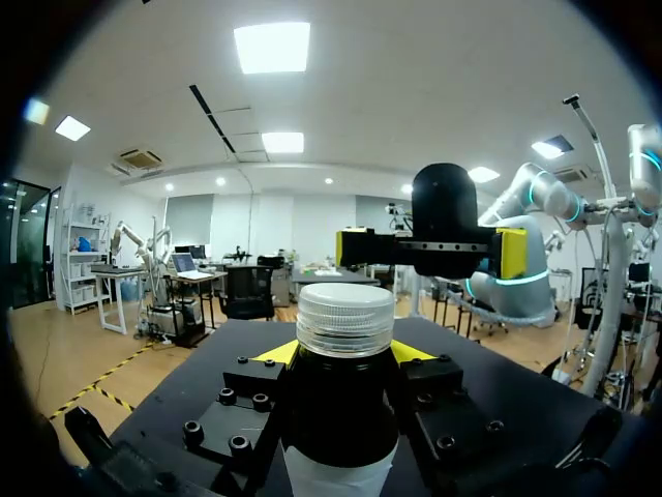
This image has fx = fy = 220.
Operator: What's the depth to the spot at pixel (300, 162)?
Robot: 120.8 inches
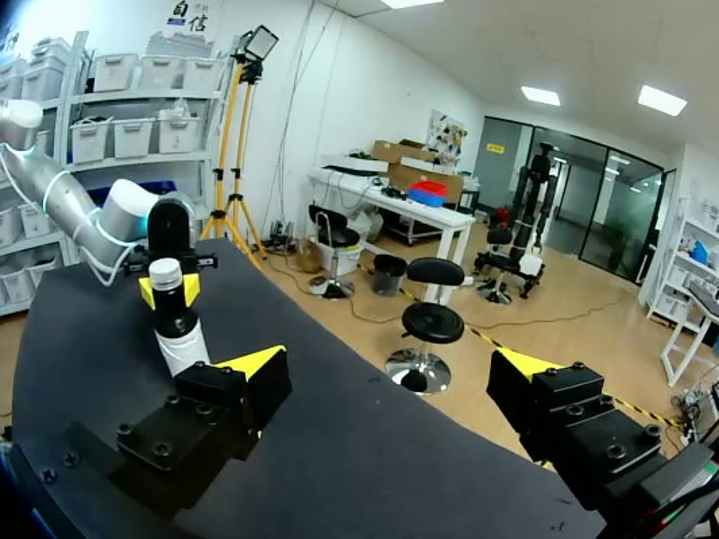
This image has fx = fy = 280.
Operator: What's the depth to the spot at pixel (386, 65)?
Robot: 106.8 inches
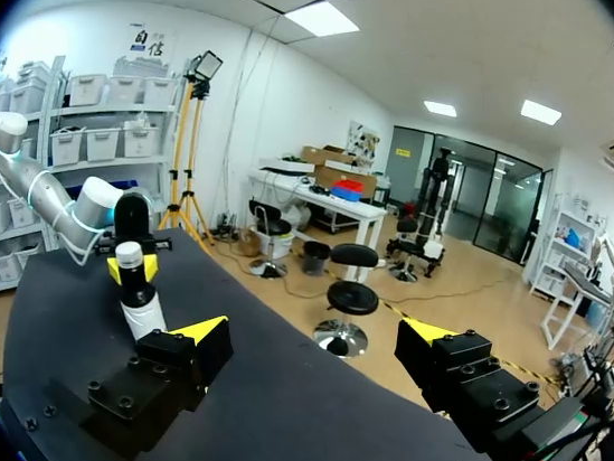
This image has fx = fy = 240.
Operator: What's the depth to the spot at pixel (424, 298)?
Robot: 80.1 inches
